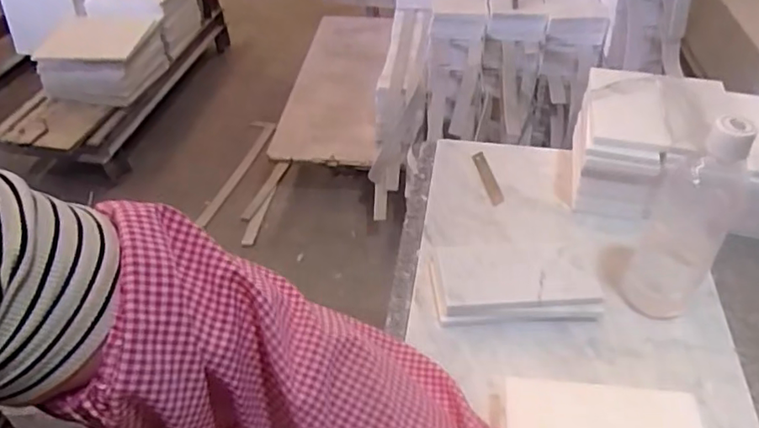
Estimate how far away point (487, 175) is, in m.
0.720
